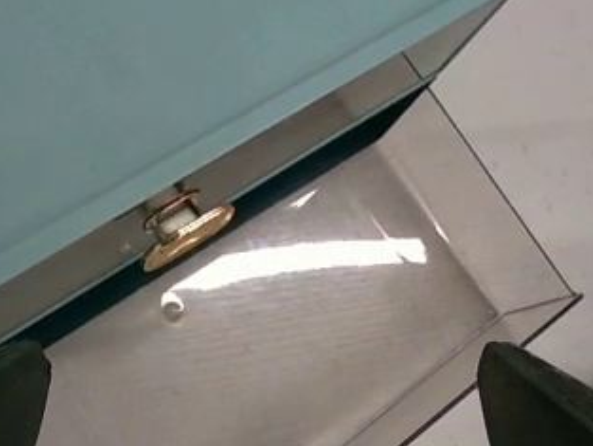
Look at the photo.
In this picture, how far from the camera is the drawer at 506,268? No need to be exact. ~44 cm.
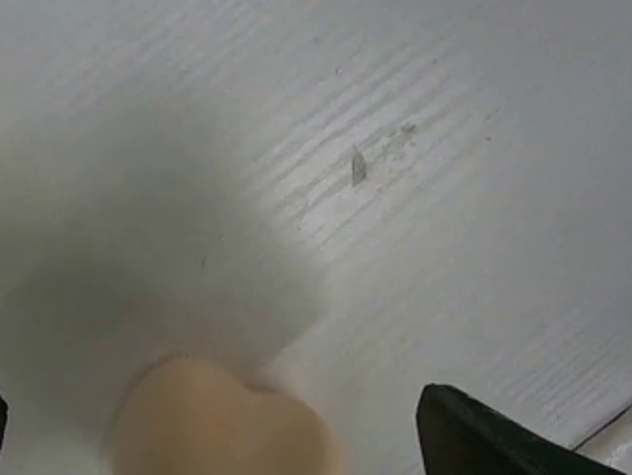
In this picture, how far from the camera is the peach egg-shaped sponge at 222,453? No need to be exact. ~16 cm.
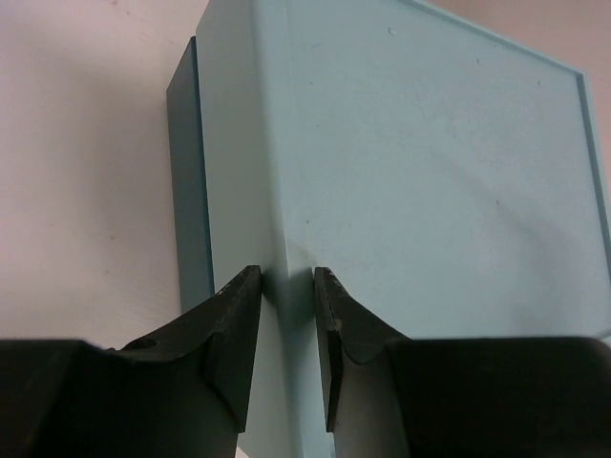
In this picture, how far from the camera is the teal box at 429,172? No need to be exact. ~22 cm.
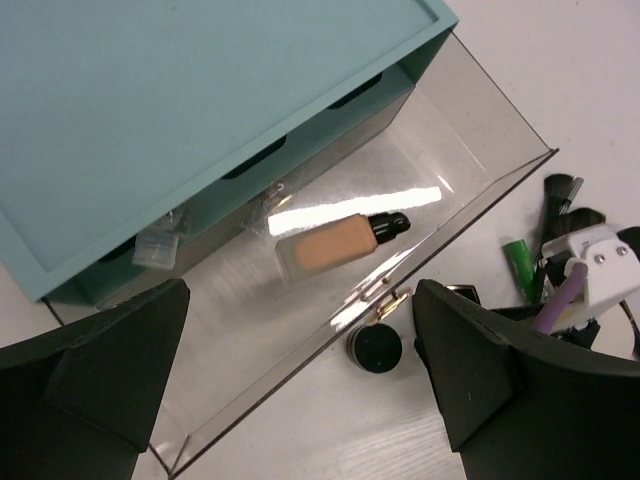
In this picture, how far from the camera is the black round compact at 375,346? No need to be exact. ~35 cm.
